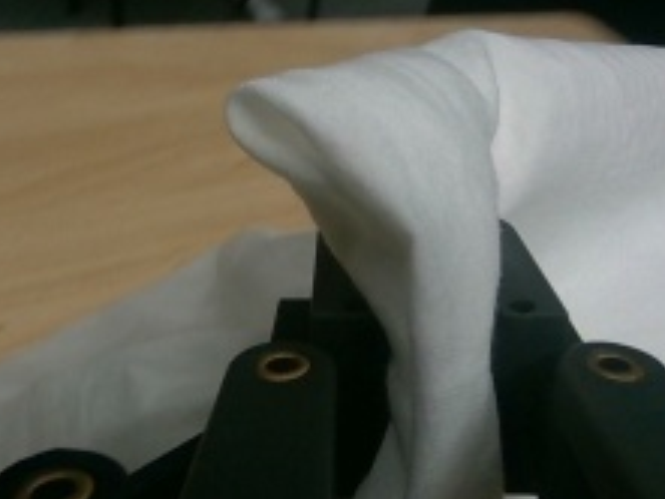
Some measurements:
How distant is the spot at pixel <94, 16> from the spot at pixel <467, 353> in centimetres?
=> around 167.0 centimeters
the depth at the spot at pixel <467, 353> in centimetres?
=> around 7.7 centimeters
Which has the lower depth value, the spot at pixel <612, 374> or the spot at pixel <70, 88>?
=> the spot at pixel <612, 374>
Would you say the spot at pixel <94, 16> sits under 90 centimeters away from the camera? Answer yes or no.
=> no
